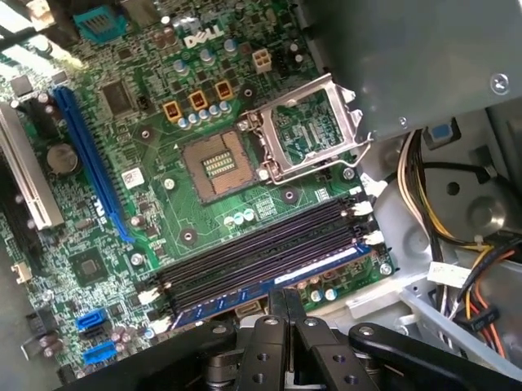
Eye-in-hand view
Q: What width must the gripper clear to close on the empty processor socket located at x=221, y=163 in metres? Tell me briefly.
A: 0.039 m, roughly.
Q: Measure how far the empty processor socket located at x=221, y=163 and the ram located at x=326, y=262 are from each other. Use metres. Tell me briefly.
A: Roughly 0.094 m in a straight line.
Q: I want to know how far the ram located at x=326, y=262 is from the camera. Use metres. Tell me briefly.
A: 0.195 m or so.
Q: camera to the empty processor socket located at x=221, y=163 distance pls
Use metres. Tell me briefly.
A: Depth: 0.218 m.
